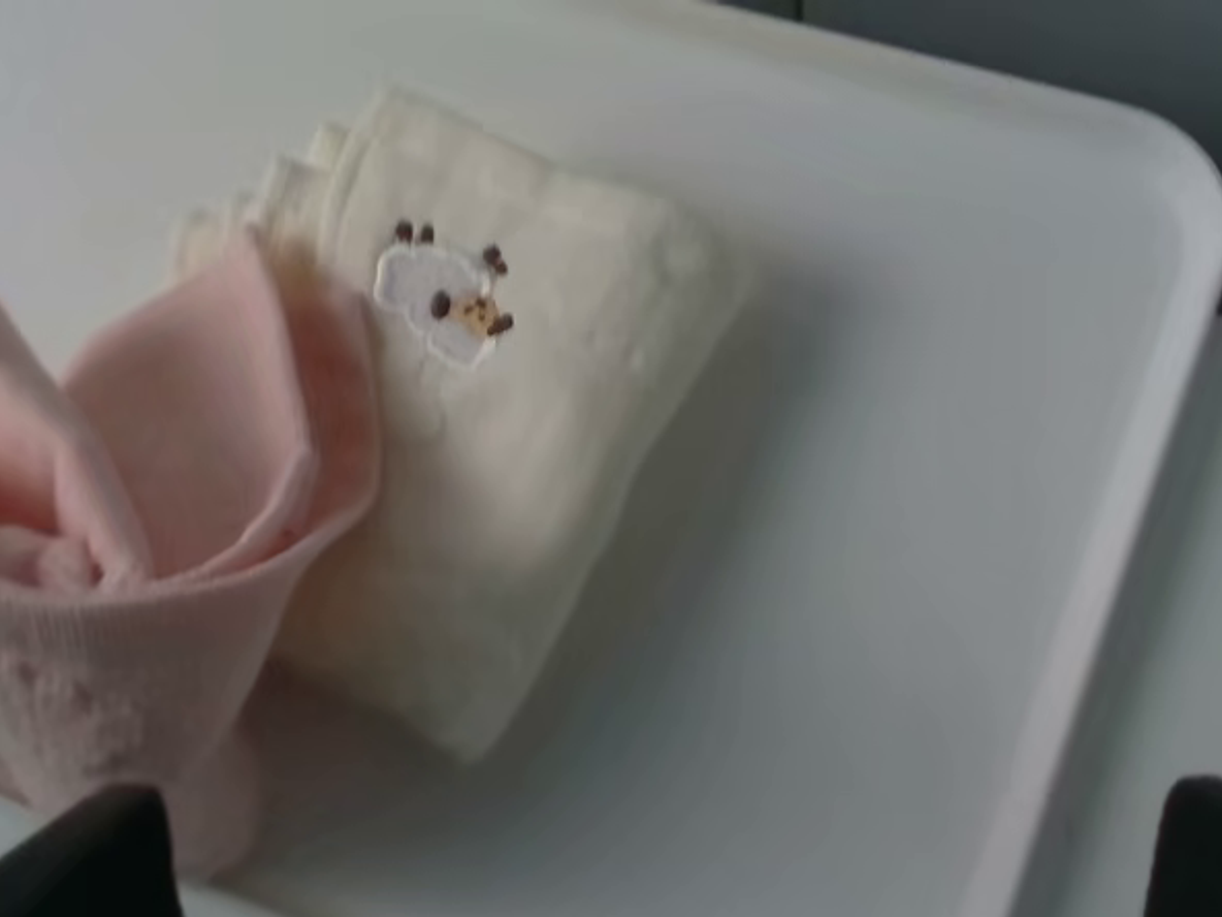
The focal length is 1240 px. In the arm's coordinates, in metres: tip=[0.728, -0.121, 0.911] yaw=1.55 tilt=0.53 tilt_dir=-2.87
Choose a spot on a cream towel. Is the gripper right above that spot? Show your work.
Cream towel: pixel (552, 414)
Going straight down, the gripper lands at: (764, 717)
Offset right in the image ≈ -0.047 m
Offset up in the image ≈ 0.073 m
Image right, in the arm's axes = (cos(yaw), sin(yaw)) = (cos(1.55), sin(1.55)) = (0.021, 1.000)
Image up, in the arm's axes = (-sin(yaw), cos(yaw)) = (-1.000, 0.021)
Move = offset right · image right + offset up · image up = -0.047 · (0.021, 1.000) + 0.073 · (-1.000, 0.021) = (-0.074, -0.045) m
Goal = tip + move = (0.728, -0.121) + (-0.074, -0.045) = (0.654, -0.166) m
Distance to move = √((-0.074)² + (-0.045)²) = 0.087 m
Lined up (within 0.02 m)? 0.087 ≥ 0.02, so no
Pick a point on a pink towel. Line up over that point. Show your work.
Pink towel: pixel (182, 476)
Going straight down, the gripper lands at: (764, 717)
Offset right in the image ≈ -0.130 m
Offset up in the image ≈ 0.058 m
Image right, in the arm's axes = (cos(yaw), sin(yaw)) = (cos(1.55), sin(1.55)) = (0.021, 1.000)
Image up, in the arm's axes = (-sin(yaw), cos(yaw)) = (-1.000, 0.021)
Move = offset right · image right + offset up · image up = -0.130 · (0.021, 1.000) + 0.058 · (-1.000, 0.021) = (-0.061, -0.129) m
Goal = tip + move = (0.728, -0.121) + (-0.061, -0.129) = (0.667, -0.250) m
Distance to move = √((-0.061)² + (-0.129)²) = 0.143 m
Lined up already (within 0.02 m)? 0.143 ≥ 0.02, so no
